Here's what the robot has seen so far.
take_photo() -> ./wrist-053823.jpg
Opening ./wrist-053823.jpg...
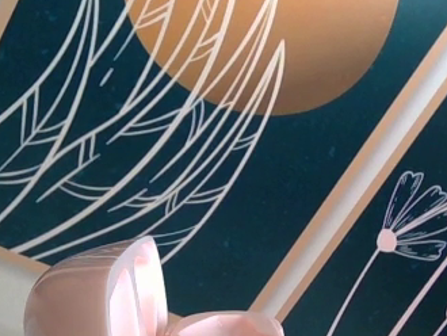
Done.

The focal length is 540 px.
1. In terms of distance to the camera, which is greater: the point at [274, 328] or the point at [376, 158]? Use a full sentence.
Depth comparison of the point at [274, 328] and the point at [376, 158]: the farther is the point at [376, 158].
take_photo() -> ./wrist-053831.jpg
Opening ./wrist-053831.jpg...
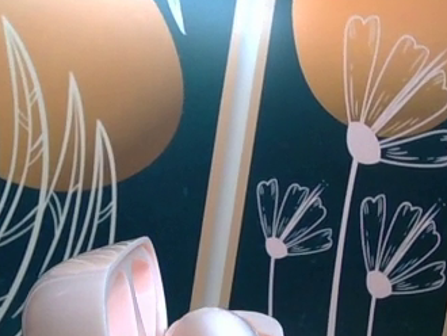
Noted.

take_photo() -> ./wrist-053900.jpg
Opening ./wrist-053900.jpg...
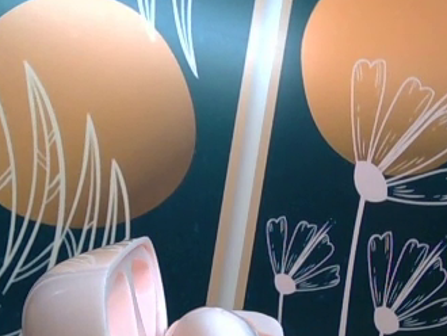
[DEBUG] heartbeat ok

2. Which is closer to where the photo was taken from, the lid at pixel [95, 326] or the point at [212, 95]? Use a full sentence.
Of the point at [212, 95] and the lid at pixel [95, 326], the one nearer the lens is the lid at pixel [95, 326].
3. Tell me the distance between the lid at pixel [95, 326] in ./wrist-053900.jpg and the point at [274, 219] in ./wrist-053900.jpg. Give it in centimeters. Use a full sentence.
From the lid at pixel [95, 326] in ./wrist-053900.jpg to the point at [274, 219] in ./wrist-053900.jpg it is 53.6 cm.
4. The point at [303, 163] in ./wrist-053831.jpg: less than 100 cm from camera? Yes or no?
Yes
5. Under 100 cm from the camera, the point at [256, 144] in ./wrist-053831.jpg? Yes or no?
Yes
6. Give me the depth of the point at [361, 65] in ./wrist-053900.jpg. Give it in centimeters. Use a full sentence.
The picture puts the point at [361, 65] in ./wrist-053900.jpg at a depth of 63.9 cm.
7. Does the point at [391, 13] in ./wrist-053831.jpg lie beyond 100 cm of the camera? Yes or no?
No
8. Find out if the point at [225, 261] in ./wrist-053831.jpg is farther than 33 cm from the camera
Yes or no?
Yes
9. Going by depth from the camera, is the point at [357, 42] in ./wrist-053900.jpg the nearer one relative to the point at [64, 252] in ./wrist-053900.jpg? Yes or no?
No
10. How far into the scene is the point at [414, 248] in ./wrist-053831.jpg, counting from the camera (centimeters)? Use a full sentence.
Seen from the camera, the point at [414, 248] in ./wrist-053831.jpg lies at a depth of 66.0 cm.
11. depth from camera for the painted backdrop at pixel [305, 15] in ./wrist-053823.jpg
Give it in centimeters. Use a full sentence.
From where the picture was taken, the painted backdrop at pixel [305, 15] in ./wrist-053823.jpg is about 44.5 cm away.
